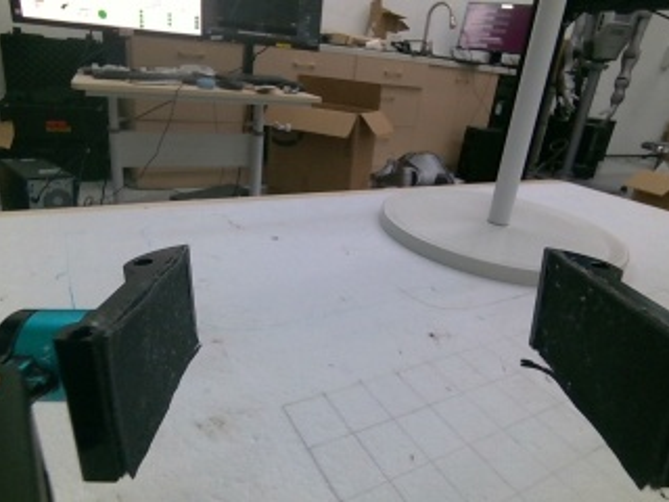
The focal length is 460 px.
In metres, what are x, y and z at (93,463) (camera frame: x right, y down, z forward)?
(-0.036, 0.032, 0.066)

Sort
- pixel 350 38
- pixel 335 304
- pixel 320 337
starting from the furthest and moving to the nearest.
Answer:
pixel 350 38 > pixel 335 304 > pixel 320 337

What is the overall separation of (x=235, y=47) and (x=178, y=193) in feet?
2.645

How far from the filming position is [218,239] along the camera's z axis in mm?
343

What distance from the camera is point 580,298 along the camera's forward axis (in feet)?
0.287

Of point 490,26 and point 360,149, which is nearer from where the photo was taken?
point 360,149

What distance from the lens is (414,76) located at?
302.0cm

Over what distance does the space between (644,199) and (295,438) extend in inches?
117.19

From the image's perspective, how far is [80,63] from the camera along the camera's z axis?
7.908ft

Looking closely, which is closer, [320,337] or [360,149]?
[320,337]

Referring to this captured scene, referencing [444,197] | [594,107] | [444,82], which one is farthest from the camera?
[594,107]

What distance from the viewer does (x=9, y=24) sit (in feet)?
7.772

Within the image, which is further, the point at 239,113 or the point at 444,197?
the point at 239,113

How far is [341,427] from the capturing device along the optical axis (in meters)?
0.182

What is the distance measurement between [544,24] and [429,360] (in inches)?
11.21

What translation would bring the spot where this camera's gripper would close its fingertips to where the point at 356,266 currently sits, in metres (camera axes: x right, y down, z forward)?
(0.009, 0.004, 0.211)

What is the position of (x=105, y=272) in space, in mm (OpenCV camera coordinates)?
(-142, 14, 277)

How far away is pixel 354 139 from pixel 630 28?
6.989 ft

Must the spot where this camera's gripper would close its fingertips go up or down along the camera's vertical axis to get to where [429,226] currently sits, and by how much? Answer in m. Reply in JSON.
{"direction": "up", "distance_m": 0.028}

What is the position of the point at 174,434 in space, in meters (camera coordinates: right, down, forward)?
(-0.061, 0.069, 0.169)

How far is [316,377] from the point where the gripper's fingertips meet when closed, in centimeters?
10.9

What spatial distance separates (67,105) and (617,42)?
3407mm

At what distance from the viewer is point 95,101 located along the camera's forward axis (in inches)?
94.16

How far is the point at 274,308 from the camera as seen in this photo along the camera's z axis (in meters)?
0.261

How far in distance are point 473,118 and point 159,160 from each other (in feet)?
7.942

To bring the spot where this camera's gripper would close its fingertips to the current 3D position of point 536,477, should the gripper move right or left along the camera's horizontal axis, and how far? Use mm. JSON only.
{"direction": "right", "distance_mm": 69}

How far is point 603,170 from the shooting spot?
405.6 cm
